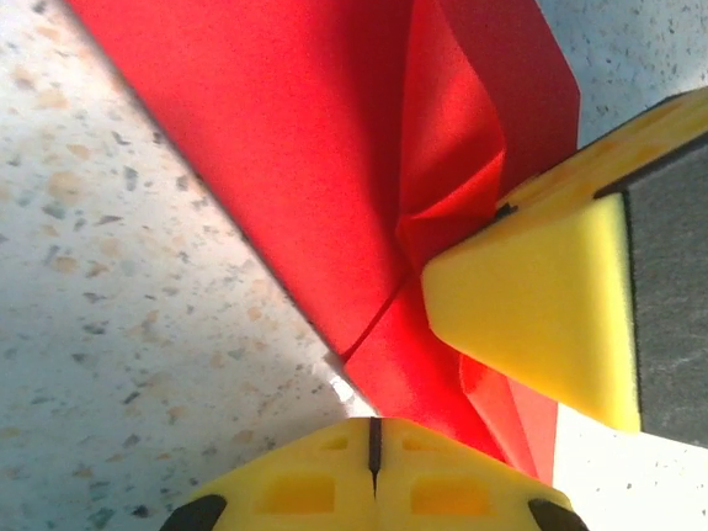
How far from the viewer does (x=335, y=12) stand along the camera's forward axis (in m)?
0.094

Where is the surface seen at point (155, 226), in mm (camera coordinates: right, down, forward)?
(-32, -6, 79)

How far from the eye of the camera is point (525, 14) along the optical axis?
12.0cm

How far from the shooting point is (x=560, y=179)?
0.092 metres

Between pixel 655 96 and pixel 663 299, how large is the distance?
0.408 feet

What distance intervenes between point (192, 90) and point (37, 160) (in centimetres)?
2.5

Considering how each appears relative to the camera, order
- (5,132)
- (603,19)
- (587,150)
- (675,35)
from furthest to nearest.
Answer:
(675,35), (603,19), (587,150), (5,132)

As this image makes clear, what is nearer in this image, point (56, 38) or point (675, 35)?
point (56, 38)

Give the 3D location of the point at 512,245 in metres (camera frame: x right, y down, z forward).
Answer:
(0.025, -0.003, 0.073)

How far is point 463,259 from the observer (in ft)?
0.270

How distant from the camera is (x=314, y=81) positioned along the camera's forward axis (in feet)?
0.300

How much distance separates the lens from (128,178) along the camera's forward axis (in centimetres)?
7.6

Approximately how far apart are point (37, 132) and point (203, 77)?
2.6cm

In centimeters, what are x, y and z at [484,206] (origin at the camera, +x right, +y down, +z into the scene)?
(2.4, -1.1, 8.9)

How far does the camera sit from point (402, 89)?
0.334ft

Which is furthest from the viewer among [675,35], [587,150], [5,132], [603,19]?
[675,35]

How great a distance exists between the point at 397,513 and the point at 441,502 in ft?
0.048

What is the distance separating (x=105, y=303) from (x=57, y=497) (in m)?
0.030

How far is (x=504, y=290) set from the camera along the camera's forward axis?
0.252ft

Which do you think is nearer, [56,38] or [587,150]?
[56,38]

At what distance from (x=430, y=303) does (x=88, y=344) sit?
0.192 feet

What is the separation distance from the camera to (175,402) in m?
0.081

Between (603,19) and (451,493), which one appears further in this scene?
(603,19)
